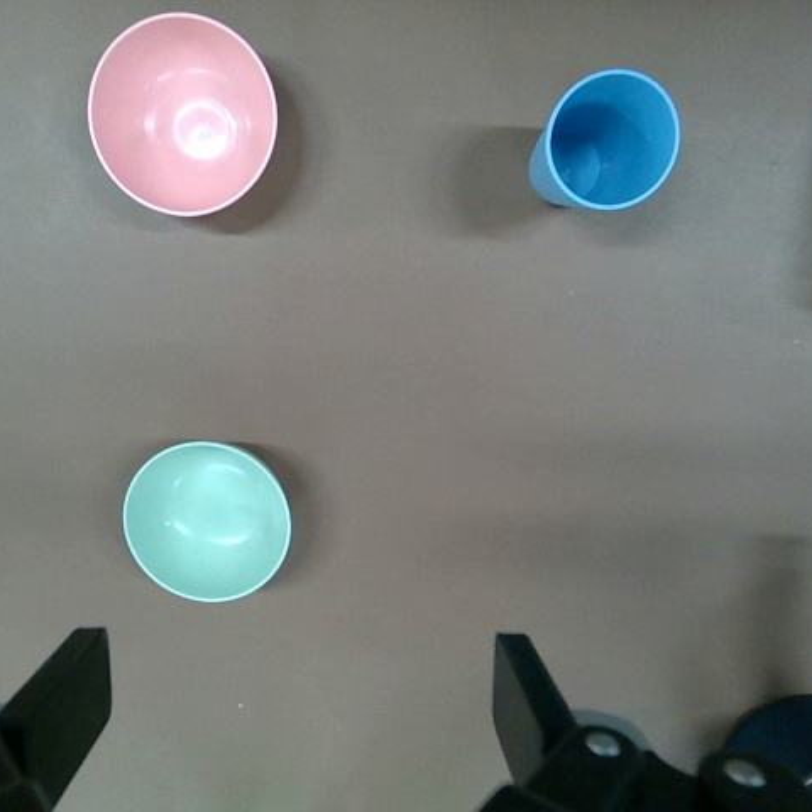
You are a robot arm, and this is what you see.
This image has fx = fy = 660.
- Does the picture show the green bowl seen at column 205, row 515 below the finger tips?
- No.
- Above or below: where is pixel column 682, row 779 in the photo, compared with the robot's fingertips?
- Below.
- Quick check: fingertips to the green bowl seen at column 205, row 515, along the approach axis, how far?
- 400 mm.
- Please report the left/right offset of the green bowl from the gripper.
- Left by 112 mm.
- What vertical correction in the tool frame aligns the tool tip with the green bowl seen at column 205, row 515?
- Down by 79 mm.
